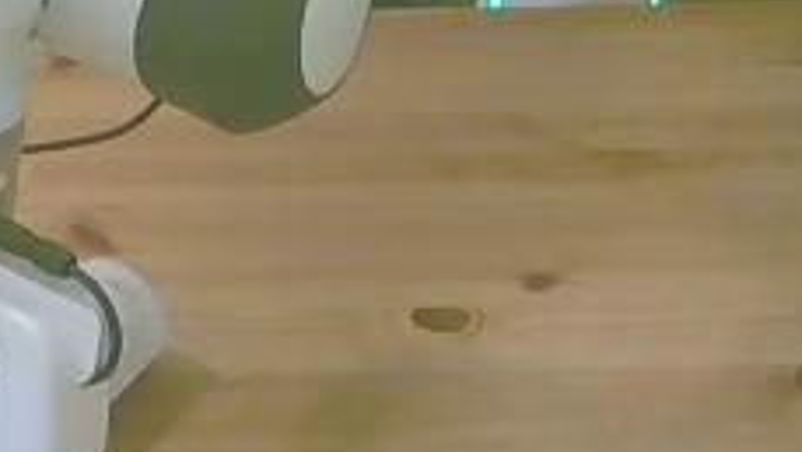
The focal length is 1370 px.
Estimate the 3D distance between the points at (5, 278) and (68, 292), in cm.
2.7
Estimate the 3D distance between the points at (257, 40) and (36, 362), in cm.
13.5
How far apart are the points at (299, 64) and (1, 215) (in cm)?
12.3
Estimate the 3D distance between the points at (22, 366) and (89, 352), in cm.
2.3
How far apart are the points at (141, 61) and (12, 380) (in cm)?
12.3
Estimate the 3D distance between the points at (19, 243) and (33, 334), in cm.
3.3
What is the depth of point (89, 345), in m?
0.476
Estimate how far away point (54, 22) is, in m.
0.517
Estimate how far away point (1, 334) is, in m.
0.474
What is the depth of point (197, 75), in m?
0.490
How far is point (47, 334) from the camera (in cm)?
47.0
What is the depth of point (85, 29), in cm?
51.0
